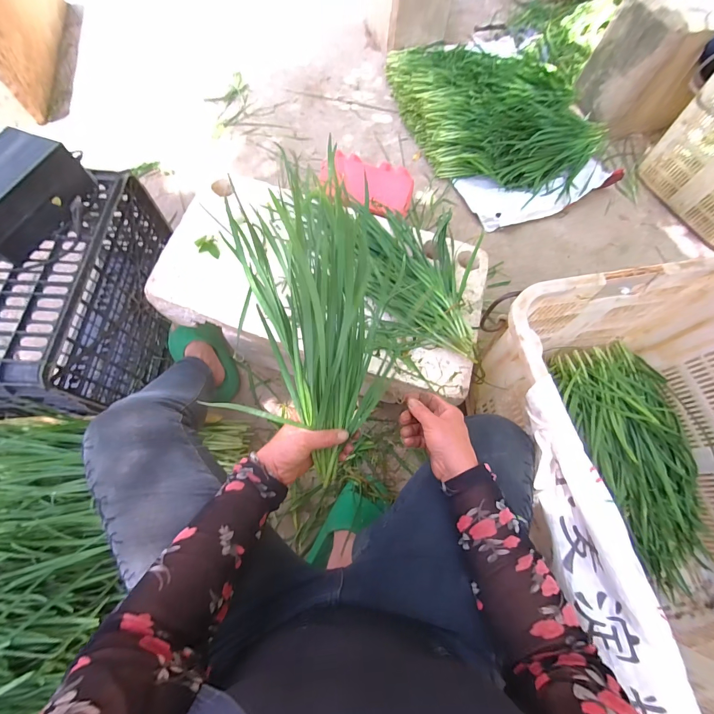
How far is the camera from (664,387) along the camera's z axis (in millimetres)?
754

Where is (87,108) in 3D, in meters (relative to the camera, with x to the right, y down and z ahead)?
(-0.980, -0.903, 1.211)

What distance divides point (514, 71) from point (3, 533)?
1.728m

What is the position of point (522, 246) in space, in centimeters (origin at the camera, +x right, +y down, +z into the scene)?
(50.6, -33.8, 102.2)

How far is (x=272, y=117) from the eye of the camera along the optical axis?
1197 millimetres

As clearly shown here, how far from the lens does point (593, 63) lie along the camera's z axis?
3.672 ft

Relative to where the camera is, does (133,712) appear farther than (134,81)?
No

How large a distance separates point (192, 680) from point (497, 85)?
1.480m

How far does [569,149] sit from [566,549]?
120.5 cm

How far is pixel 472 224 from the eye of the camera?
1.039m

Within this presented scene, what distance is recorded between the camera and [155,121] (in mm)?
1180

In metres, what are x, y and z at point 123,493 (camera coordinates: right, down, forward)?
(-0.263, 0.154, 0.375)

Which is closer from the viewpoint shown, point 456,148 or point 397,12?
point 456,148

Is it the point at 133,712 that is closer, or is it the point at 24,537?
the point at 133,712

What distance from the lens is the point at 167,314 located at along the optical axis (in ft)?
2.346

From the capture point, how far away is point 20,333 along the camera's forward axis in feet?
1.745

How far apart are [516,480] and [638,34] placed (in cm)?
136.8

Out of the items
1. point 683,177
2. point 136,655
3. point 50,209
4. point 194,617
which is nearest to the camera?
point 136,655

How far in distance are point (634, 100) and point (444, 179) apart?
2.065 ft

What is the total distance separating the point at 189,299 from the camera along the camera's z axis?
65.0 cm

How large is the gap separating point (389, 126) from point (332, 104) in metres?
0.236

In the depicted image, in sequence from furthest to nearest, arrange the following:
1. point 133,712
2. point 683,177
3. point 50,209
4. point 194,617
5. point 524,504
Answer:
1. point 683,177
2. point 50,209
3. point 524,504
4. point 194,617
5. point 133,712

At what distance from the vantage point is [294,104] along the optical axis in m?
1.222
